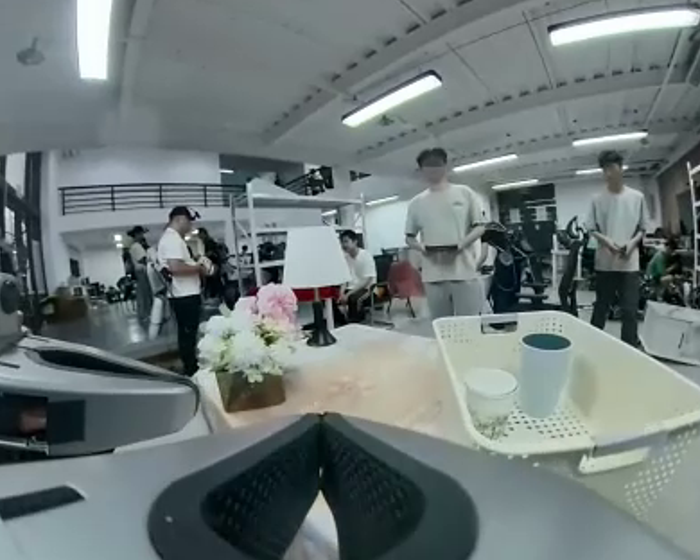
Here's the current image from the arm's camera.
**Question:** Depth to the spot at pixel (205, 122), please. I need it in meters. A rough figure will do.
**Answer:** ~2.96 meters

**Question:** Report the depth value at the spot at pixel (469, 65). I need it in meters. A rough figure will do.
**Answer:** ~2.32 meters

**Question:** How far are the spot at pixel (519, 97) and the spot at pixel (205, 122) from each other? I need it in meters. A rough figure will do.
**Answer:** ~4.11 meters

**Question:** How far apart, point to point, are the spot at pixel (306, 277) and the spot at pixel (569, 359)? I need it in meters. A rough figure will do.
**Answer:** ~0.62 meters

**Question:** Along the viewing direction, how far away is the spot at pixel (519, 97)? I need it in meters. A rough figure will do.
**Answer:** ~2.88 meters

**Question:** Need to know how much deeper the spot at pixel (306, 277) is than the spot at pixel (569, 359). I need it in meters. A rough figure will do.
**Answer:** ~0.41 meters

